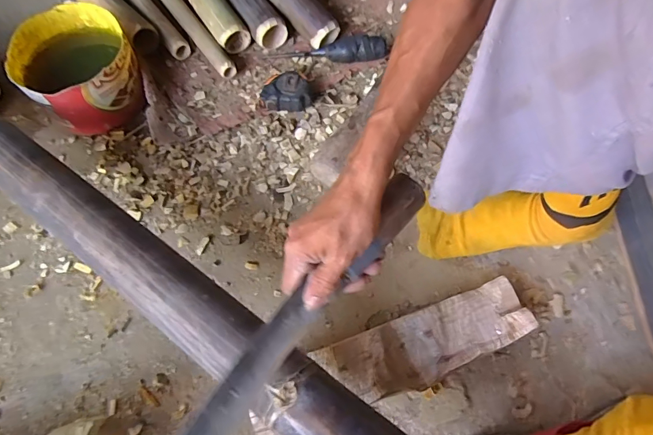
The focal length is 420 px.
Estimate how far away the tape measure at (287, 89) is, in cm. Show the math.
Edge pixels: (259, 94), (314, 94)
Real size ~ 8.1 cm
Apparent size = 314 - 259 = 55 px
Depth = focal length * real size / apparent size = 420 * 8.1 / 55 = 61.9 cm
